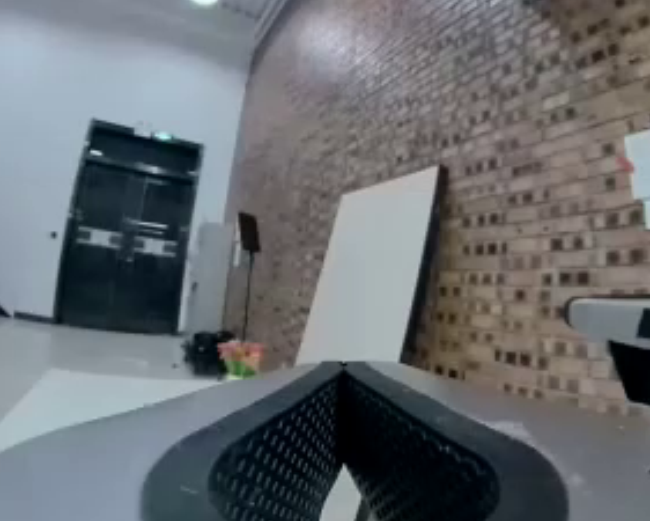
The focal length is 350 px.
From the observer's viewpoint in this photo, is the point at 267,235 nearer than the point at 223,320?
Yes

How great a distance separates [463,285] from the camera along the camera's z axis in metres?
1.495

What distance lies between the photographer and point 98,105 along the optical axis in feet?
15.839

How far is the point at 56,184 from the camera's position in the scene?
4.627 m

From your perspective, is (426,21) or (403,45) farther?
(403,45)

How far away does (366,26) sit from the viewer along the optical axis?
2.378 m

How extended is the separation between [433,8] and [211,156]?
4960 millimetres

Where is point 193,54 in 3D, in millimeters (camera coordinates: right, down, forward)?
(-2518, -3747, 5544)

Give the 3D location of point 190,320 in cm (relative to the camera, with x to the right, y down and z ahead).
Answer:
(-193.6, 91.0, 498.2)

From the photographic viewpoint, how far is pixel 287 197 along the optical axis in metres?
3.400

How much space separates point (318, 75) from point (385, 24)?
107.4 cm

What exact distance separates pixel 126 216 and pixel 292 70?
11.820ft

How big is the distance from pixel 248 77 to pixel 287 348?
5.251m

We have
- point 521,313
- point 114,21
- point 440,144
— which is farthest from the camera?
point 114,21

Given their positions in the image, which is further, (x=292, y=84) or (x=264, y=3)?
(x=264, y=3)

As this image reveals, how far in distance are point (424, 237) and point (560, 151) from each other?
675 millimetres

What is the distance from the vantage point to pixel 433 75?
67.24 inches

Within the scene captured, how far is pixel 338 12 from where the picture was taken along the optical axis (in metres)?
2.862

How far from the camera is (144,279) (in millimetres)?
5430

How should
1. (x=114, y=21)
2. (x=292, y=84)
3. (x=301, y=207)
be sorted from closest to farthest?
(x=301, y=207) → (x=292, y=84) → (x=114, y=21)

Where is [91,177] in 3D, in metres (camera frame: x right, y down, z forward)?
(-3.787, -1.212, 4.942)

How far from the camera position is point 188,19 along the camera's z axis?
5232mm

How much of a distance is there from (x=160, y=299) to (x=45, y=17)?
17.365 feet
